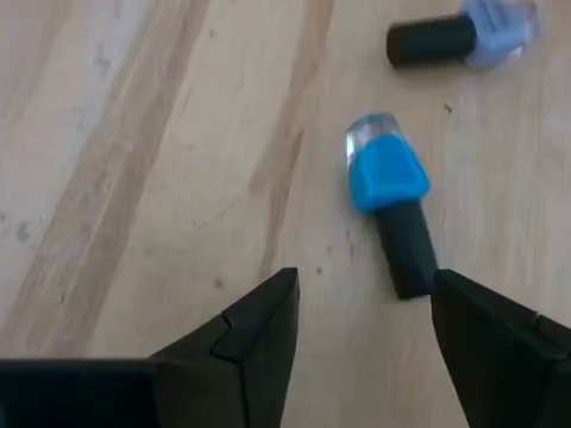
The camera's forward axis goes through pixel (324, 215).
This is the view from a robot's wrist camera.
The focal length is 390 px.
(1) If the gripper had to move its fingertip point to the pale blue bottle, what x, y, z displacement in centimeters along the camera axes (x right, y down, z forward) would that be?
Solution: 4.3, -8.8, 3.7
